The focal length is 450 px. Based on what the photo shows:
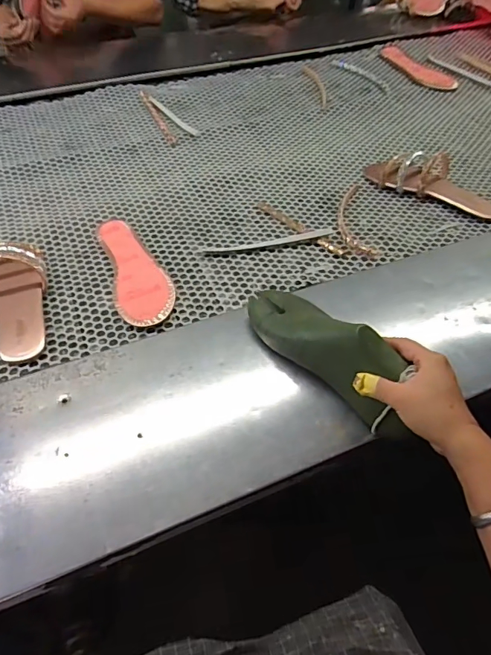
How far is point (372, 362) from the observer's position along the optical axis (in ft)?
1.539

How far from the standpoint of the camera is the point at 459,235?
0.785 m

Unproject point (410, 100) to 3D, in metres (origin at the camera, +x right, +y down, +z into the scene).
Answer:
(0.408, -0.559, 1.148)

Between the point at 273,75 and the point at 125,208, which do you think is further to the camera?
the point at 273,75

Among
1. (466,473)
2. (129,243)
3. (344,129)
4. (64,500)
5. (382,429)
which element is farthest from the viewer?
(344,129)

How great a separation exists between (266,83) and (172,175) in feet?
1.560

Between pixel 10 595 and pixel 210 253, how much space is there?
0.529 meters

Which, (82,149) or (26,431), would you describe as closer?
(26,431)

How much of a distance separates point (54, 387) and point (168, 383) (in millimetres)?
136

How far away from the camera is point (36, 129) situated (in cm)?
101.3

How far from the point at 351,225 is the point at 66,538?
0.648 metres

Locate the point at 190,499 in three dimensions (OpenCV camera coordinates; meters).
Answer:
(-0.055, 0.173, 0.444)

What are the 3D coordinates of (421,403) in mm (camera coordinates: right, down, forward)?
(166, 72, 424)

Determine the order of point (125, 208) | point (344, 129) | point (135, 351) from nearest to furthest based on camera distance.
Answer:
point (135, 351) < point (125, 208) < point (344, 129)

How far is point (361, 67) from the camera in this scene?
125.2 centimetres

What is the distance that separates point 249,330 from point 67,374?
0.774ft

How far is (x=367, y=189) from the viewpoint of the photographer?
88.5cm

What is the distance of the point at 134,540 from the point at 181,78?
1.146 m

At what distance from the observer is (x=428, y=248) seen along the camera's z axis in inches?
29.81

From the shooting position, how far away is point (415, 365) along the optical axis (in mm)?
456

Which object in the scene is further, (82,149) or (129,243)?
(82,149)

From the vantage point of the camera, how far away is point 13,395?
1.723 feet

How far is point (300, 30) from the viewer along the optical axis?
149.1 centimetres
